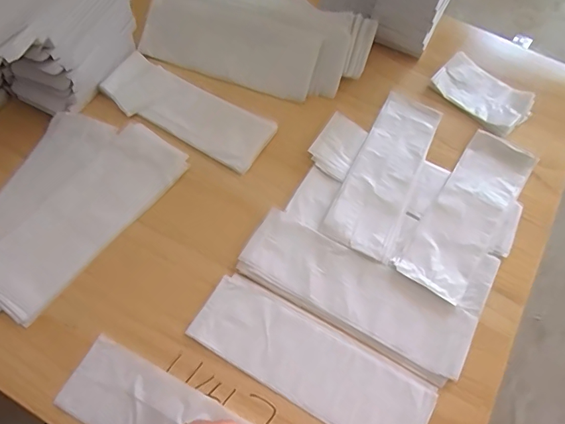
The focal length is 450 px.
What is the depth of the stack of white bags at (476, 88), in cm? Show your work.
Edges: (438, 70), (525, 121)
True span ≈ 14.3 cm
Apparent span = √((525 - 438)² + (121 - 70)²) = 101 px
Distance = focal length · true span / apparent span = 450 · 14.3 / 101 = 63.7 cm
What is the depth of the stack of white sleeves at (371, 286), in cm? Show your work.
Edges: (253, 234), (466, 357)
True span ≈ 27.8 cm
Apparent span = √((466 - 253)² + (357 - 234)²) = 246 px
Distance = focal length · true span / apparent span = 450 · 27.8 / 246 = 50.9 cm
